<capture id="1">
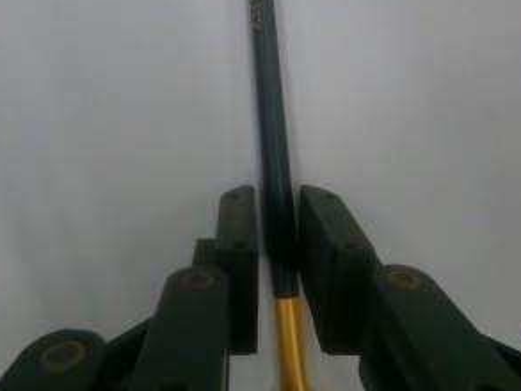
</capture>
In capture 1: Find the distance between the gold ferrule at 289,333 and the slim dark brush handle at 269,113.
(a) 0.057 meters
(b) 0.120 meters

a

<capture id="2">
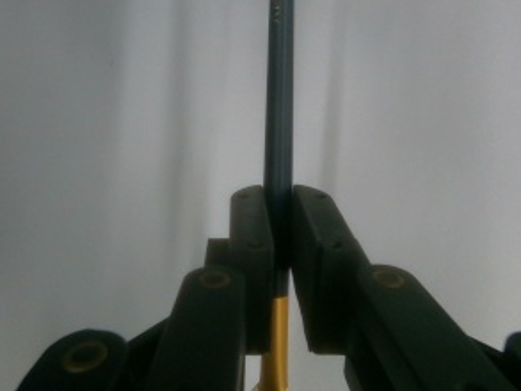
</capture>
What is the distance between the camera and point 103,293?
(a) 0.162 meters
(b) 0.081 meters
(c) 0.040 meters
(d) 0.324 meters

a

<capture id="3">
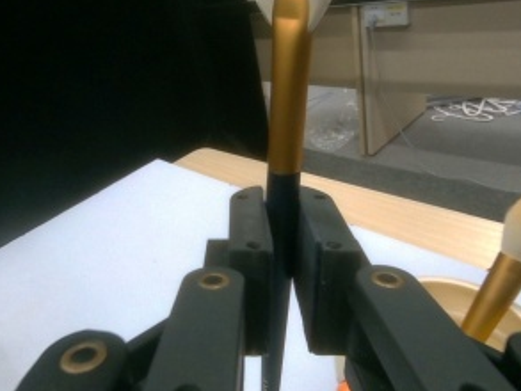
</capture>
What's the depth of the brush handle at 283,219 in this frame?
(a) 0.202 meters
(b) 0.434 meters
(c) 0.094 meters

c

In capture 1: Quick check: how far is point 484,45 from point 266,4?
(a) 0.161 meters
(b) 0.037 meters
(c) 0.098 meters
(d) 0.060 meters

d

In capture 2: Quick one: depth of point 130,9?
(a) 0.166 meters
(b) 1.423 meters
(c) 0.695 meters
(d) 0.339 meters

a

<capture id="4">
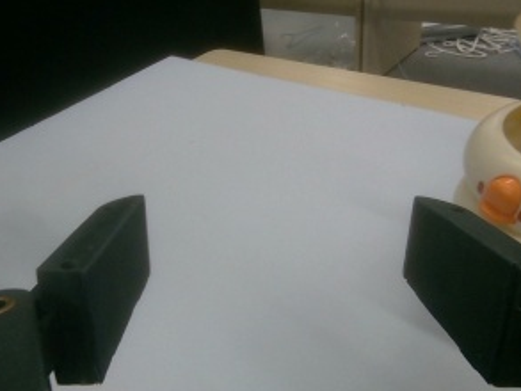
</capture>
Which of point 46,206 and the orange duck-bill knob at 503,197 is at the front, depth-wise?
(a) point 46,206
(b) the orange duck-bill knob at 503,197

b

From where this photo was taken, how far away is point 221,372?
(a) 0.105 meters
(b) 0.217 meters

b

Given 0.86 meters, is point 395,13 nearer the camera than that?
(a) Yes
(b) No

b

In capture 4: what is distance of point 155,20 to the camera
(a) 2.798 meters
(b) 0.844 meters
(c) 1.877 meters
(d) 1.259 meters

d

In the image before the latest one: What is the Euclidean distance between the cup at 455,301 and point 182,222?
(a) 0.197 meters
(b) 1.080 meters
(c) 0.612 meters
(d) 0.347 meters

d

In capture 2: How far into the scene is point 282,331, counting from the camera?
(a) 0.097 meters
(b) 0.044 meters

a

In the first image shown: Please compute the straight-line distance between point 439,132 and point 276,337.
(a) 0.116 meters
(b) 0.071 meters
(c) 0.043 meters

b

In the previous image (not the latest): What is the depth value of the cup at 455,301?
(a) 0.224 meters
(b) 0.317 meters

a

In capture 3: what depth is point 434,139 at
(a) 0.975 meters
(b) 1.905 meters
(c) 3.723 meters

b

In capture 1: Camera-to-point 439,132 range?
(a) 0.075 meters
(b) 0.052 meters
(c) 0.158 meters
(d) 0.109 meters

d

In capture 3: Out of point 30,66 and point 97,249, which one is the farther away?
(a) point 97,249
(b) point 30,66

b

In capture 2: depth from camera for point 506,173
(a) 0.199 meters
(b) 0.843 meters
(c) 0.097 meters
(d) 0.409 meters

a

